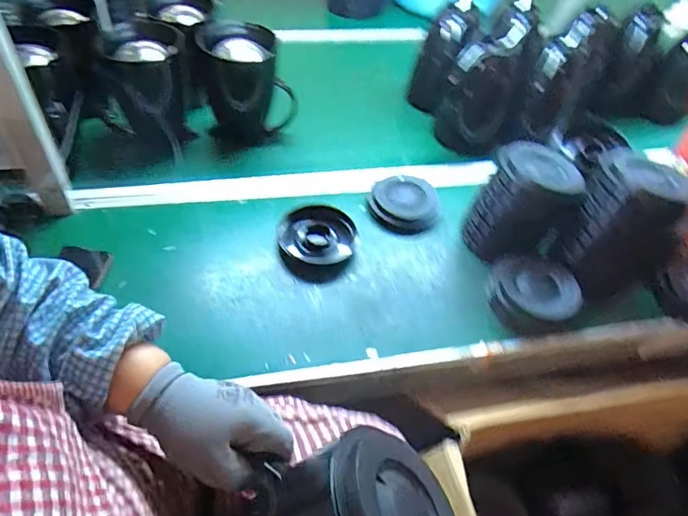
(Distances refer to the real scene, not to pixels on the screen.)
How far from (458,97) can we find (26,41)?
0.727 metres

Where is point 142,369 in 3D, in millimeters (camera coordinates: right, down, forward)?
(-155, 86, 364)

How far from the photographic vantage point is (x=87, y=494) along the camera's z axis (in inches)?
10.86

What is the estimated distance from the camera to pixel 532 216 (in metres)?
0.732

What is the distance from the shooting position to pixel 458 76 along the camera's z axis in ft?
2.852

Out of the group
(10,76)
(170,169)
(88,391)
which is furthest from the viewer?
(170,169)

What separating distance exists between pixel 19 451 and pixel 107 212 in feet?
1.877

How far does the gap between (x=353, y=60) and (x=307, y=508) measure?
1.019 meters

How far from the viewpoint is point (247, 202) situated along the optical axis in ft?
2.574

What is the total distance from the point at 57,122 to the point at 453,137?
0.712 meters

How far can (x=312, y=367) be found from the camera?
0.616 metres

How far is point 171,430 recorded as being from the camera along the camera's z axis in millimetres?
361

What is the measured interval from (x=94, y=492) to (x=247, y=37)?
0.726m

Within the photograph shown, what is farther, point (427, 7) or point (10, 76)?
point (427, 7)

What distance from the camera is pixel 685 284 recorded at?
2.541 feet

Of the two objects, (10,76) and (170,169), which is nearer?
(10,76)

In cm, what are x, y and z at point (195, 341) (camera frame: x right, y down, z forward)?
(-19.7, 11.0, 62.8)

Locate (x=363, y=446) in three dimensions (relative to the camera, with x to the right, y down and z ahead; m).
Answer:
(0.013, 0.130, 0.338)

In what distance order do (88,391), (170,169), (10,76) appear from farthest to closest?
1. (170,169)
2. (10,76)
3. (88,391)

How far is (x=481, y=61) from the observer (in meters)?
0.838

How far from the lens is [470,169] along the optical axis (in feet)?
2.945

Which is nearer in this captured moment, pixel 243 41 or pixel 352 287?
pixel 352 287

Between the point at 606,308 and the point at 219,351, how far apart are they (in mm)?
623
